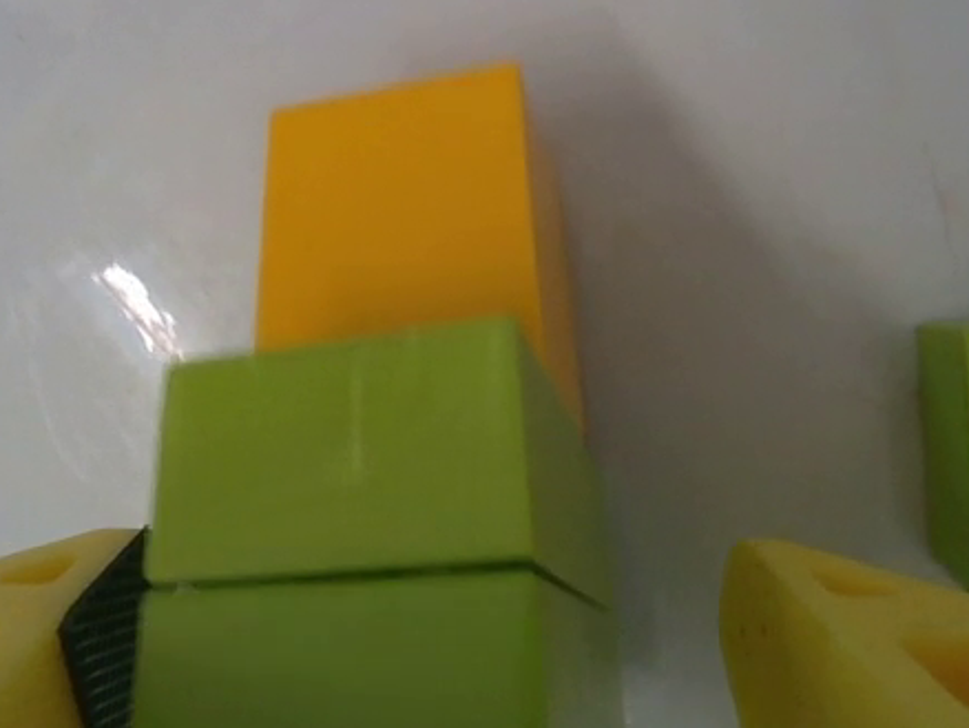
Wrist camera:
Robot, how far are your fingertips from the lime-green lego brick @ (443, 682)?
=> 3.0 cm.
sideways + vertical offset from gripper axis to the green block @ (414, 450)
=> Left 0.3 cm, up 2.7 cm.
